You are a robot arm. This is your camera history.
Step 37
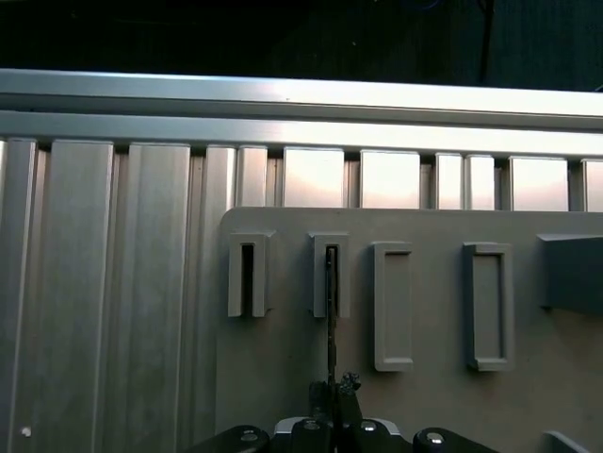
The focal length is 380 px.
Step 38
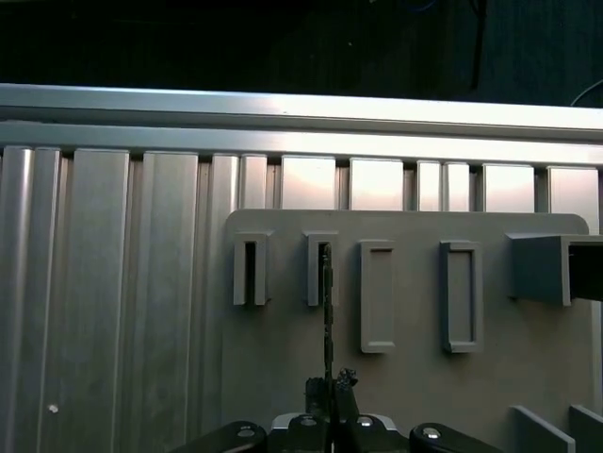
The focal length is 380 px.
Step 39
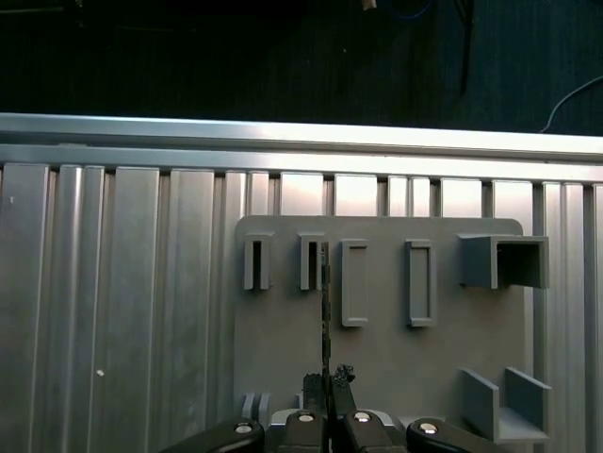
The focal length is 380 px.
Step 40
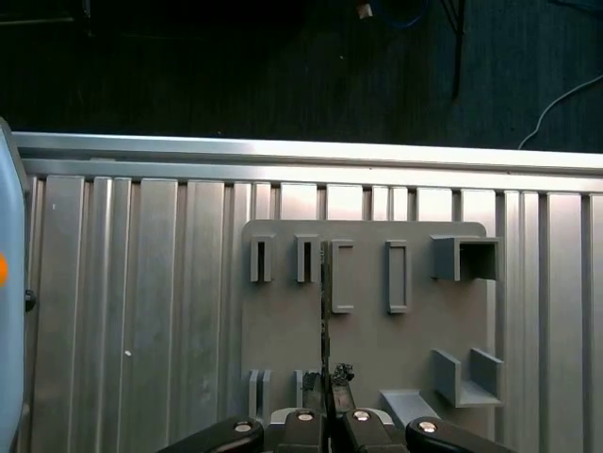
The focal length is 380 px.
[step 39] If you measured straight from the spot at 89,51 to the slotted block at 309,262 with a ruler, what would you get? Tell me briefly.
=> ~111.5 centimeters
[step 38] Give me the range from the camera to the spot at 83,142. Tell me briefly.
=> Roughly 20.9 centimeters.
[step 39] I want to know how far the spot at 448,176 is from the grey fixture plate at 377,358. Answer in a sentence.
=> They're about 14.0 centimeters apart.
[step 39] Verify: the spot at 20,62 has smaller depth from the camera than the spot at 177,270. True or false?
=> False.
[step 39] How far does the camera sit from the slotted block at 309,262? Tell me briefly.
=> Estimated at 24.9 centimeters.
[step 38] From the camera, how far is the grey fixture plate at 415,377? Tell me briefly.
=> Around 20.3 centimeters.
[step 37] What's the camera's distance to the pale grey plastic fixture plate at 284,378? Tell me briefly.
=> About 17.7 centimeters from the camera.
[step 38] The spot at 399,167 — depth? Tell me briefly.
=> Approximately 21.4 centimeters.
